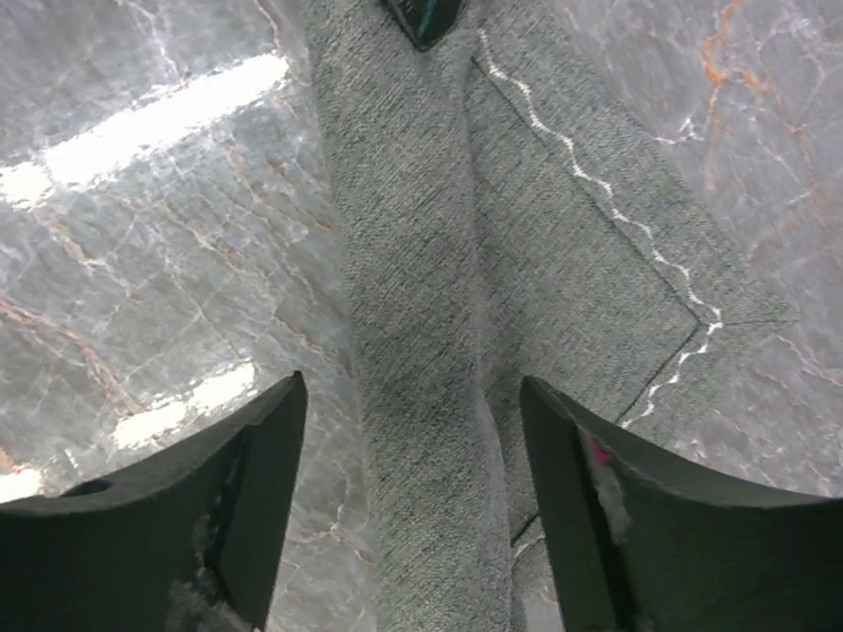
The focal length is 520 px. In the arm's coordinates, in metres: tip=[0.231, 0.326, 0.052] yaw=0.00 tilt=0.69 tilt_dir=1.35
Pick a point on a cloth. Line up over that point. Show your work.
Cloth: pixel (524, 237)
Spot straight below the gripper: (407, 379)
Error right in the picture ≈ 0.047 m
Error up in the picture ≈ 0.042 m
Picture right, in the arm's axes = (cos(yaw), sin(yaw)) = (cos(0.00), sin(0.00)) = (1.000, 0.000)
Picture up, in the arm's axes = (-sin(yaw), cos(yaw)) = (0.000, 1.000)
Move = error right × picture right + error up × picture up = 0.047 × (1.000, 0.000) + 0.042 × (0.000, 1.000) = (0.047, 0.042) m
Goal = tip + move = (0.231, 0.326) + (0.047, 0.042) = (0.278, 0.368) m
Distance to move = √(0.047² + 0.042²) = 0.063 m
Already lined up (within 0.02 m)? 0.063 ≥ 0.02, so no
